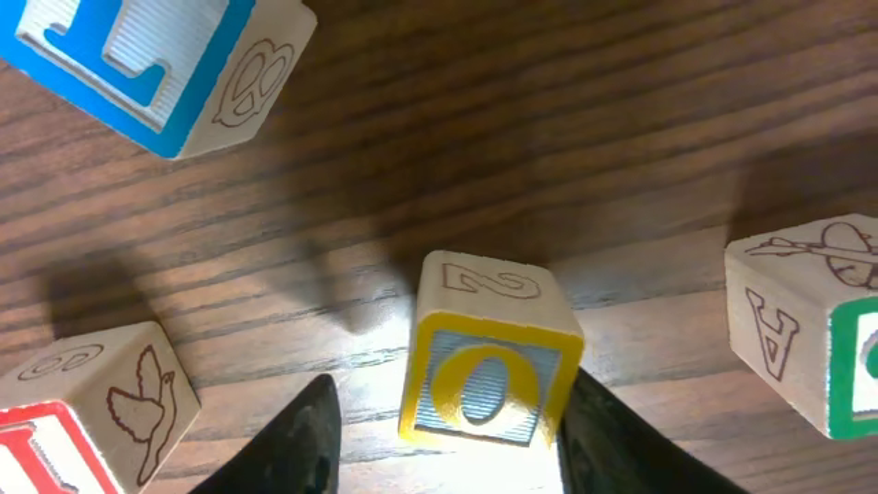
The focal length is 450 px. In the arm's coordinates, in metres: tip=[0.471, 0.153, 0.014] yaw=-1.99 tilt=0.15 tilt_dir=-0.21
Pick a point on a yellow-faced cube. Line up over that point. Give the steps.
Yellow-faced cube: pixel (498, 343)
Where the gripper would land: (433, 408)
Offset right in the picture ≈ 0.013 m
Offset up in the picture ≈ 0.021 m
Picture right, in the arm's axes = (cos(yaw), sin(yaw)) = (cos(-1.99), sin(-1.99)) = (-0.407, -0.913)
Picture up, in the arm's axes = (-sin(yaw), cos(yaw)) = (0.913, -0.407)
Move = offset right * picture right + offset up * picture up = 0.013 * (-0.407, -0.913) + 0.021 * (0.913, -0.407) = (0.014, -0.020) m
Goal = tip + move = (0.471, 0.153) + (0.014, -0.020) = (0.485, 0.133) m
Distance to move = sqrt(0.014^2 + (-0.020)^2) = 0.024 m
Lined up already (within 0.02 m)? 0.024 >= 0.02, so no
